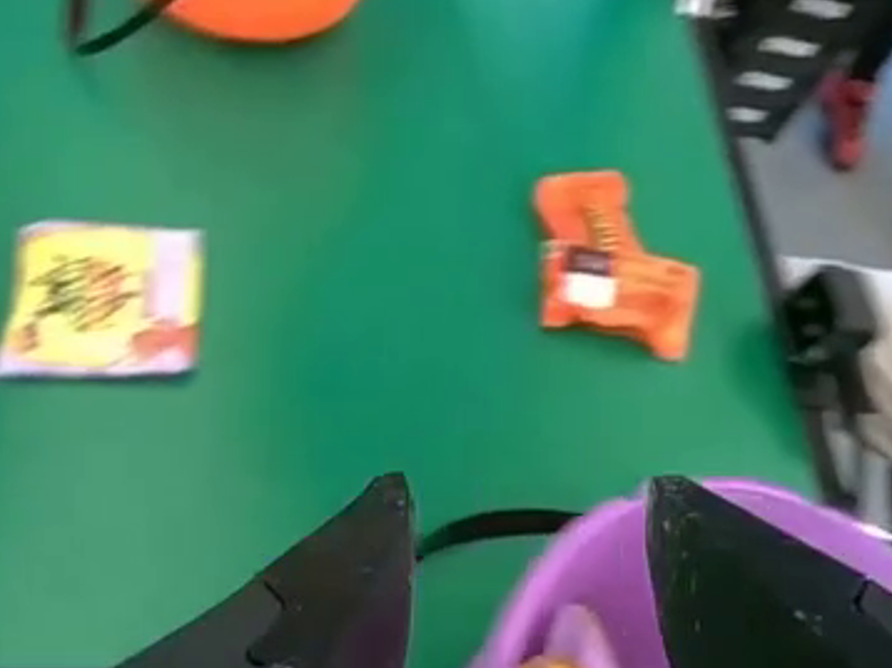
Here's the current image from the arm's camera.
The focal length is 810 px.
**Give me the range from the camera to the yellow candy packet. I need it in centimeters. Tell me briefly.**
36.8 centimeters, roughly.

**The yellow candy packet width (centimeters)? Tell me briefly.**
About 8.1 centimeters, judging by the image.

